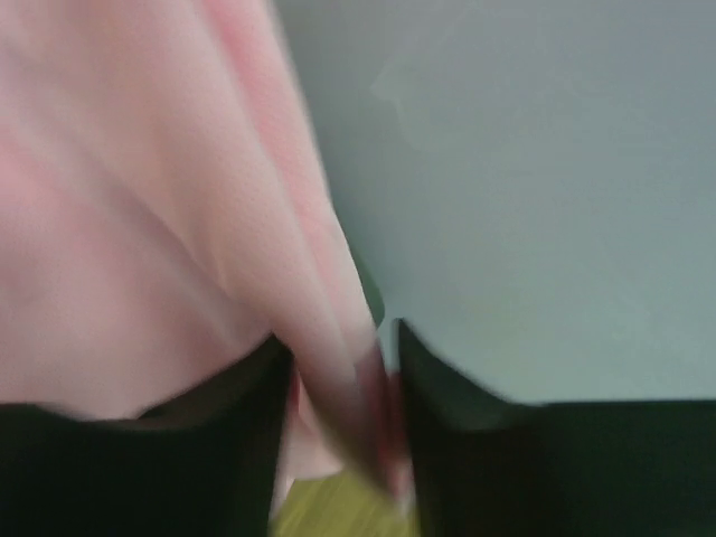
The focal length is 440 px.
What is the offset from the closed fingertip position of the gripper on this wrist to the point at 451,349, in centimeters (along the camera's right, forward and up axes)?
(6.5, 13.9, -3.2)

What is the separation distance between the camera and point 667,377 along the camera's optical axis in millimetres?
204

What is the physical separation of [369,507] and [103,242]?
232 millimetres

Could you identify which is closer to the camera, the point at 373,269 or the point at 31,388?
the point at 31,388

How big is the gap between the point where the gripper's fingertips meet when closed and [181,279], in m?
0.071

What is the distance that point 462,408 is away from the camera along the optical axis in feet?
0.246

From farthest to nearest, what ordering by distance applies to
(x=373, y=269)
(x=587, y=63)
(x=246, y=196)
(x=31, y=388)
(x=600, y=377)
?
(x=373, y=269) → (x=600, y=377) → (x=31, y=388) → (x=587, y=63) → (x=246, y=196)

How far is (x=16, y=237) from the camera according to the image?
0.155 meters

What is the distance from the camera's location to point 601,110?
142 millimetres

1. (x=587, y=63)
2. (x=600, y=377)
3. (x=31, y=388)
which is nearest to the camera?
(x=587, y=63)

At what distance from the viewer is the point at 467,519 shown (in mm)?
57

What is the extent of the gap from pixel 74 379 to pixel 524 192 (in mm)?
192

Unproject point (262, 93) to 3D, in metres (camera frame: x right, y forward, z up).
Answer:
(-0.026, 0.116, 0.047)

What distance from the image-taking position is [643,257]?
6.67 inches

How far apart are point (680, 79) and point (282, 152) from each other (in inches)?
4.55

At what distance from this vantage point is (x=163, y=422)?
0.220 ft

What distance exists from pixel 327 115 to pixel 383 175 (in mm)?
39

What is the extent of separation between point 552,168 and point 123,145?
0.154 m

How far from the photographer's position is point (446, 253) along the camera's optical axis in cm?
23.2

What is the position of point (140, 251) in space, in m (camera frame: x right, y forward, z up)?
(-0.085, 0.169, 0.008)

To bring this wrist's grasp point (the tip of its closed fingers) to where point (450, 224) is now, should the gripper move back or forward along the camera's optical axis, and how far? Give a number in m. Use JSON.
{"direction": "forward", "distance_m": 0.067}

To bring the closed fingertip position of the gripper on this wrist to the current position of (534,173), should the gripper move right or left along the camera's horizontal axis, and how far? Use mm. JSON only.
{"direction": "right", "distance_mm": 74}

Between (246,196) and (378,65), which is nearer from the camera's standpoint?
(246,196)

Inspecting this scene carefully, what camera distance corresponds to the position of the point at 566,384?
9.81 inches

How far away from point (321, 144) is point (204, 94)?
11.7 cm

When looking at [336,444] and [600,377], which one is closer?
[336,444]

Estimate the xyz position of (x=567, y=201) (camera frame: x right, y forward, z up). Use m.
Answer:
(0.081, 0.172, 0.027)
